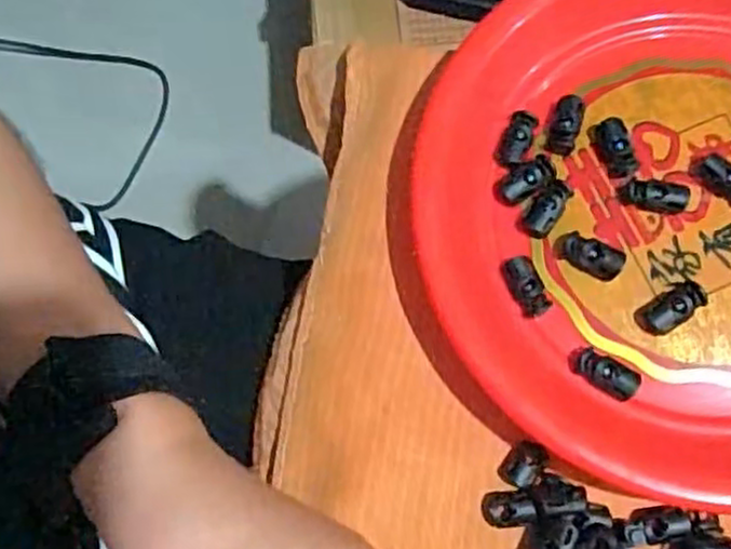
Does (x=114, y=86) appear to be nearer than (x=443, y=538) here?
No

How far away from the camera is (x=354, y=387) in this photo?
359 millimetres

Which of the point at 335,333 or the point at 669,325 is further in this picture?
the point at 335,333

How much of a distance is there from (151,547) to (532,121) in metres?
0.247

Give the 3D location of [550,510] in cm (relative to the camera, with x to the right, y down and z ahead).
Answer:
(7.6, 9.8, 32.3)

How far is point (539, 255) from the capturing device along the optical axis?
358 millimetres

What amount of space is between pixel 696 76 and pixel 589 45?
0.054m

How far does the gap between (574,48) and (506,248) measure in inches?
4.24

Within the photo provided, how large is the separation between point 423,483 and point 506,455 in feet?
0.127

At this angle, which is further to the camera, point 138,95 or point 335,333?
point 138,95

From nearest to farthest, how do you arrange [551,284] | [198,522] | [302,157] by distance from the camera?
[198,522] → [551,284] → [302,157]

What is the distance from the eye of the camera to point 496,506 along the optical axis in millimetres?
337

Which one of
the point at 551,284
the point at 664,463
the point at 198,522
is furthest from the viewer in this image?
the point at 551,284

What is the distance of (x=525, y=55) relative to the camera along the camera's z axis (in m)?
0.376

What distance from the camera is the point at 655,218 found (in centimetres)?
35.6

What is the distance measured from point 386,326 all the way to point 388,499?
0.252 feet

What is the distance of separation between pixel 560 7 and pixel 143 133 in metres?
0.736

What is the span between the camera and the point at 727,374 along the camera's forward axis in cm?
33.5

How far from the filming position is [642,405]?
330 mm

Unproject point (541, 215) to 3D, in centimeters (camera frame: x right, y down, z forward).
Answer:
(8.0, -2.7, 35.4)

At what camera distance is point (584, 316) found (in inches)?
13.69

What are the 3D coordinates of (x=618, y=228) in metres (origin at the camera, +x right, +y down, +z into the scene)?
(0.116, -0.021, 0.356)

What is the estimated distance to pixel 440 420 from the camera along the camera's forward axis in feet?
1.150
